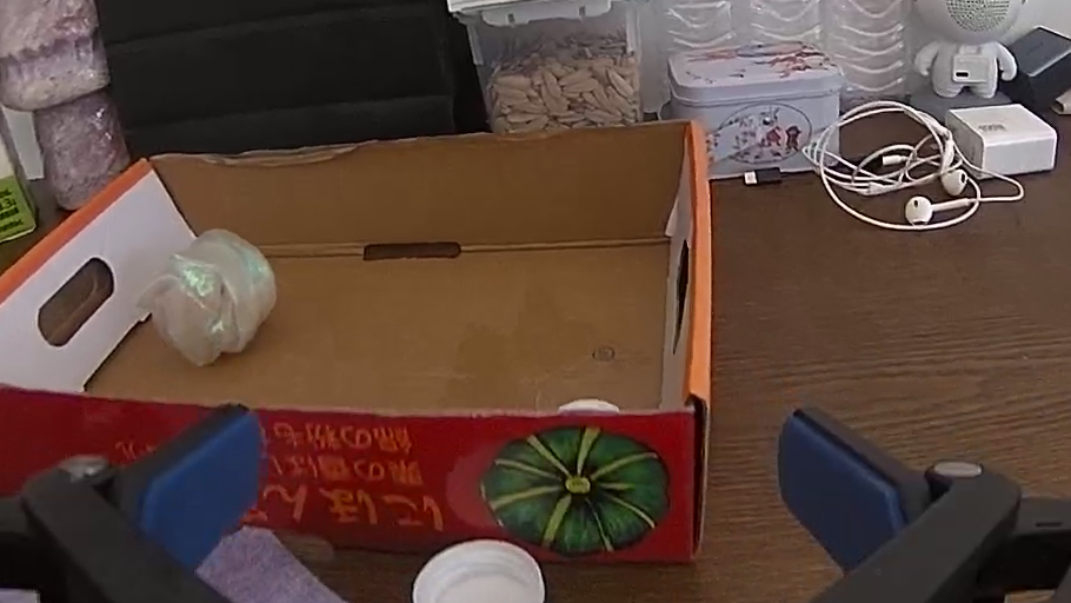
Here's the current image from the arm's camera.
Not the pixel distance, the real one: how far is the box at (760, 101) from the white cap at (479, 596)?
(A) 62.8 cm (B) 35.8 cm (C) 20.4 cm

(B) 35.8 cm

depth of the white cap at (479, 596)
(A) 109.3 cm (B) 41.5 cm (C) 67.4 cm (D) 25.6 cm

(D) 25.6 cm

Is the breadth of the box at (760, 101) smaller than 20 cm?
(A) No (B) Yes

(B) Yes

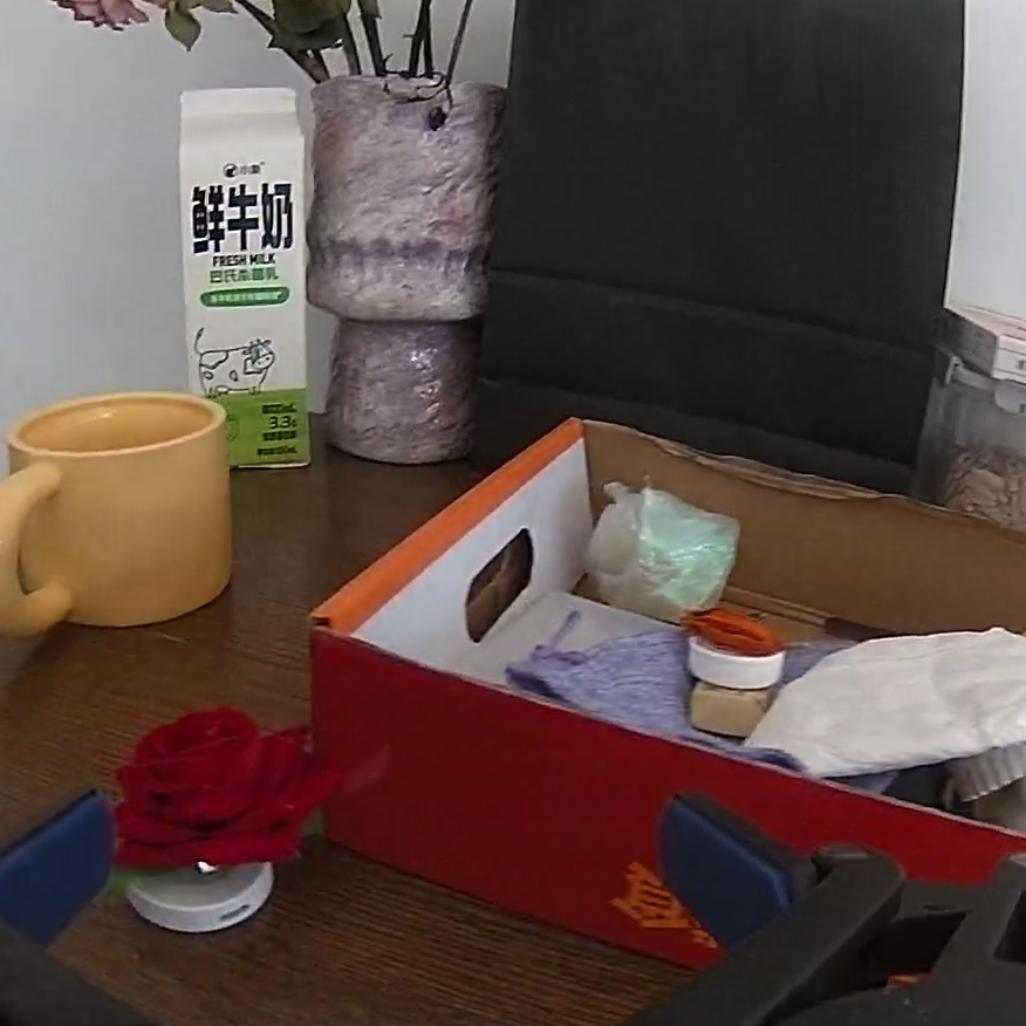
depth of the red rose at (216, 791)
(A) 5.1 cm (B) 20.5 cm (C) 10.2 cm

(B) 20.5 cm

Is the breadth of the red rose at (216, 791) smaller than 2 cm?
(A) No (B) Yes

(A) No

